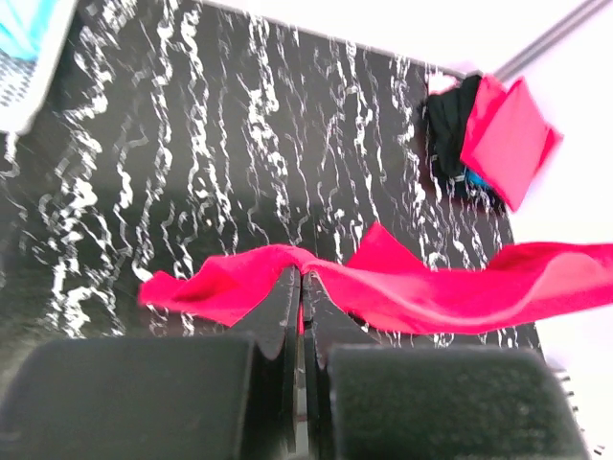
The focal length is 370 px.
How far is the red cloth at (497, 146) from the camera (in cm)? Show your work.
True size ≈ 20.7 cm
Edge pixels: (479, 176), (530, 96)
Size in pixels = sqrt((530 - 479)^2 + (176 - 96)^2) = 95 px
Depth = focal length * true size / size in pixels = 370 * 20.7 / 95 = 80.6 cm
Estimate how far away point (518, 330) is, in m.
0.782
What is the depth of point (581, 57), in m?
0.797
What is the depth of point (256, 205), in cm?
61.7
